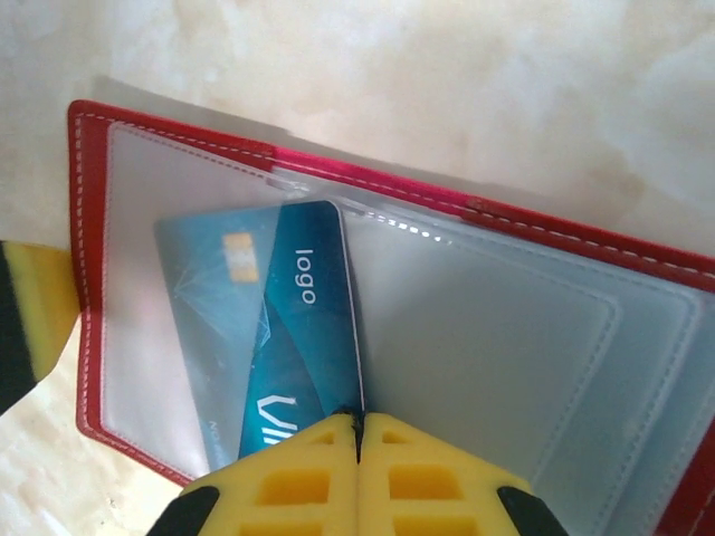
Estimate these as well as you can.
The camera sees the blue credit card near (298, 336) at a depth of ten centimetres.
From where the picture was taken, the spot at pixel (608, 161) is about eight centimetres away.
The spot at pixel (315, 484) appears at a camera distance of seven centimetres.
